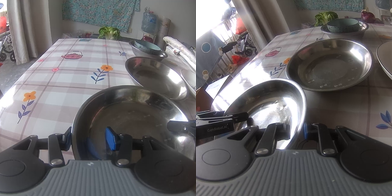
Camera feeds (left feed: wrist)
- distance camera the wheelchair @ x=3, y=48
Report lengths in millimeters. Format: JSON
- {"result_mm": 1061}
- how far between the wheelchair @ x=3, y=48 and the plaid floral cloth @ x=65, y=78
Report lengths in millimeters. Format: JSON
- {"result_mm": 1628}
- the depth at the cabbage @ x=109, y=32? Report lengths in millimeters. Format: JSON
- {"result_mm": 664}
- Identify whichever of the steel plate @ x=134, y=116 and the plaid floral cloth @ x=65, y=78 lies farther from the camera. Format: JSON
- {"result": "plaid floral cloth"}
- Guess how far the spot at pixel x=161, y=150 is from the lens. Report lengths in millimeters. Format: JSON
- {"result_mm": 66}
- Looking at this photo, is the spot at pixel x=38, y=122 or the spot at pixel x=161, y=72 farther from where the picture was taken? Format: JSON
- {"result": "spot at pixel x=161, y=72"}
- Please report the distance between the lens and the spot at pixel x=134, y=110. Report lengths in millimeters. Format: JSON
- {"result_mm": 191}
- Along the viewing direction, how far away is the spot at pixel x=29, y=18? Report lengths in millimeters. Format: JSON
- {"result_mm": 998}
